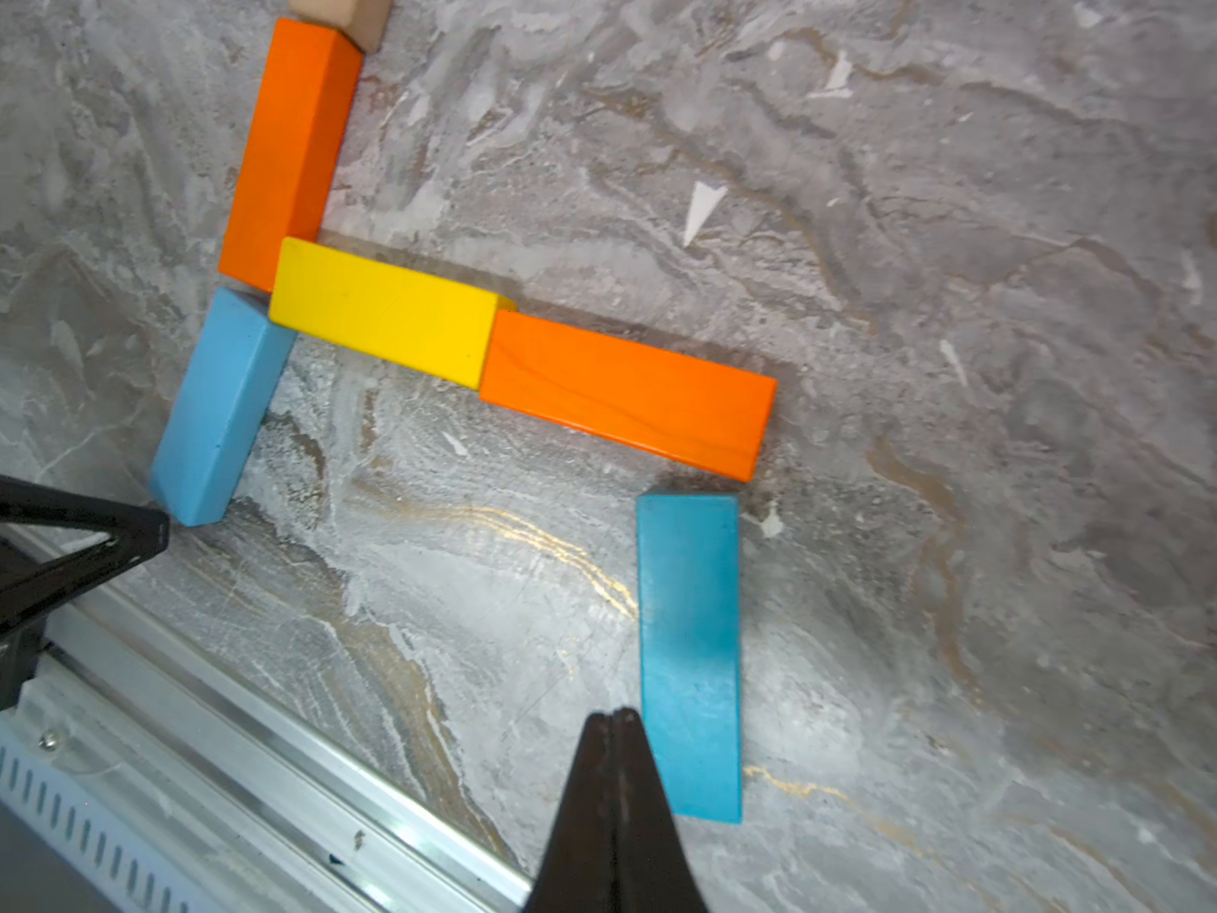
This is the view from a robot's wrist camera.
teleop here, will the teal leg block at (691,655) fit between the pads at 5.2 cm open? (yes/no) yes
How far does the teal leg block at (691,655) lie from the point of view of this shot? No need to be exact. The teal leg block at (691,655) sits about 6 in away.
